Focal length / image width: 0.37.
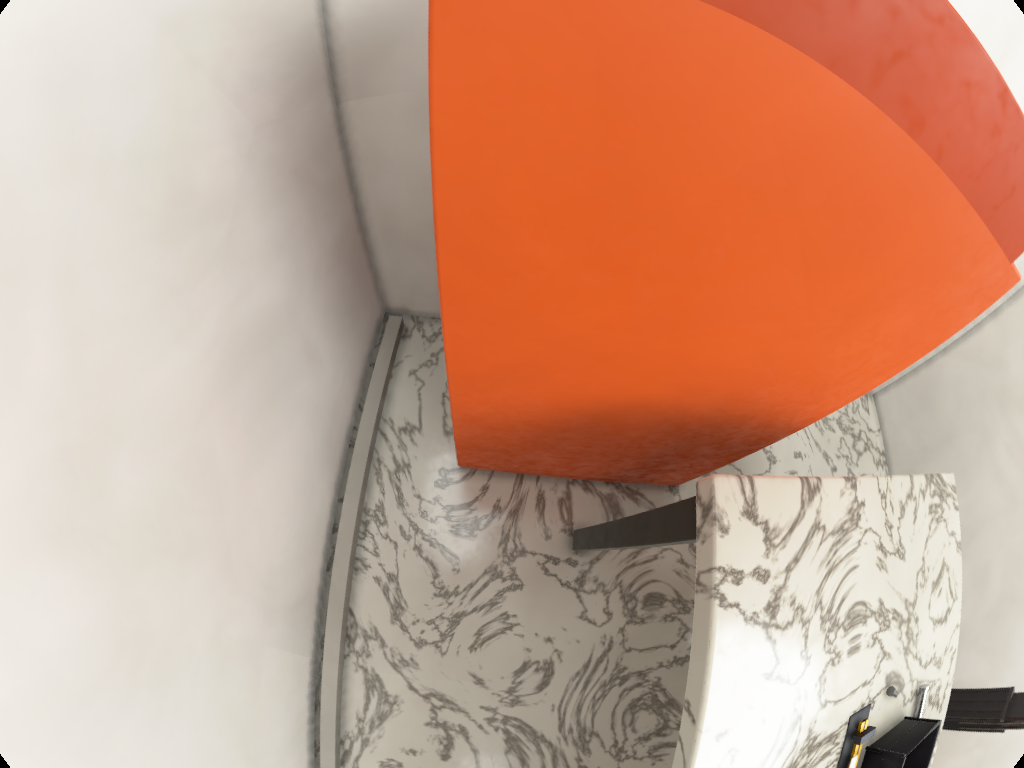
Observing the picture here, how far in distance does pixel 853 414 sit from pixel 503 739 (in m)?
2.191

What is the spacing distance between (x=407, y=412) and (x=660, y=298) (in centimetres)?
102.0

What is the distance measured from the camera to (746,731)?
0.927 ft

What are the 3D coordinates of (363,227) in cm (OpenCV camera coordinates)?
(-44.0, -46.4, 100.6)

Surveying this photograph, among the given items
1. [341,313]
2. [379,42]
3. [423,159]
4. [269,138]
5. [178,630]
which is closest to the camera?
[178,630]

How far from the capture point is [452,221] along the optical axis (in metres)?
0.315

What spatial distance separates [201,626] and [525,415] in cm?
72.7

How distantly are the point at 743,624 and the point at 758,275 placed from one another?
0.420 metres

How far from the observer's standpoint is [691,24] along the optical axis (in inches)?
5.34

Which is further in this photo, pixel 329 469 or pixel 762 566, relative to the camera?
pixel 329 469

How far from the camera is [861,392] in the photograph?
1.634 feet

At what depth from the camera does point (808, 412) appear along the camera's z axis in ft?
1.955

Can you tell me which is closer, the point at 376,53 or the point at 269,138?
the point at 269,138

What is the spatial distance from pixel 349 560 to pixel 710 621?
0.971 metres

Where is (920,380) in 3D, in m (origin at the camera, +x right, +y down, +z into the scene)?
(2.185, -0.019, 1.188)

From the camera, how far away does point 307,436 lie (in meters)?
0.854

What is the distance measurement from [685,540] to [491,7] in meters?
0.639

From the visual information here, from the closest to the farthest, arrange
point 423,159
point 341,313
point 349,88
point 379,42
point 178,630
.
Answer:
point 178,630, point 379,42, point 349,88, point 423,159, point 341,313

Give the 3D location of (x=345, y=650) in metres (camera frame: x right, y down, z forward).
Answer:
(-0.509, 0.814, 0.887)

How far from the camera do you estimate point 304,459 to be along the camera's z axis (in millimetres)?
843

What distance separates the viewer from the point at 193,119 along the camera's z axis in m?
0.285

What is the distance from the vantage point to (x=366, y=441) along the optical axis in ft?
3.705

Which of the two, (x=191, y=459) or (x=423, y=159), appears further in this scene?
(x=423, y=159)
